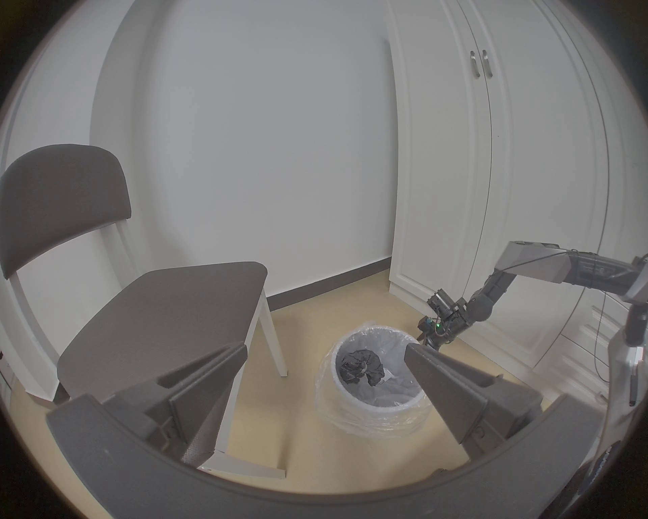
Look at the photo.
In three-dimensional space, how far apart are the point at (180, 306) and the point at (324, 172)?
29.5 inches.
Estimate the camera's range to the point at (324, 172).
29.6 inches.
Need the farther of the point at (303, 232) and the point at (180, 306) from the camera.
The point at (303, 232).
